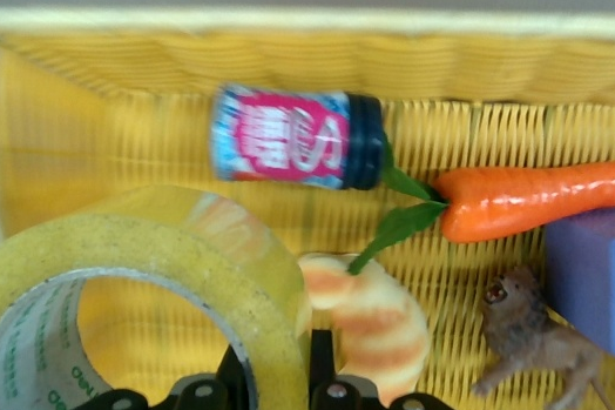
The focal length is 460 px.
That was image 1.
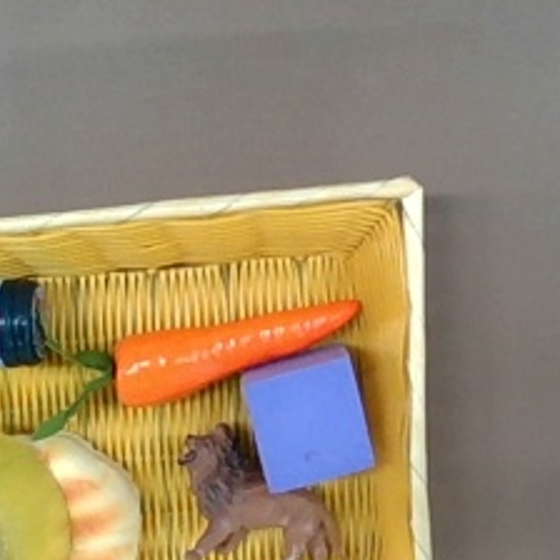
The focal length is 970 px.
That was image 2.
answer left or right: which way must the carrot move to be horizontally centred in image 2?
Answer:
Right
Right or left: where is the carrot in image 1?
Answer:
Right
